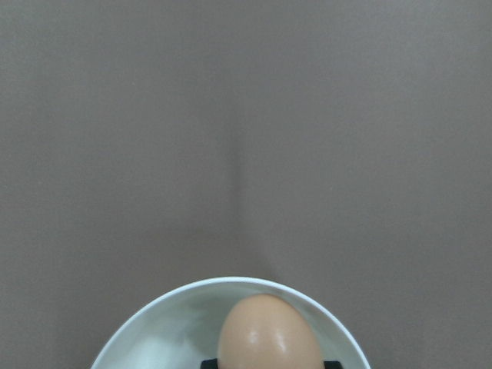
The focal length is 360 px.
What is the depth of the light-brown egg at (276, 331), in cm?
15.0
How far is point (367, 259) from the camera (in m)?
0.191
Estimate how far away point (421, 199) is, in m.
0.195
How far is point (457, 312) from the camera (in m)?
0.190
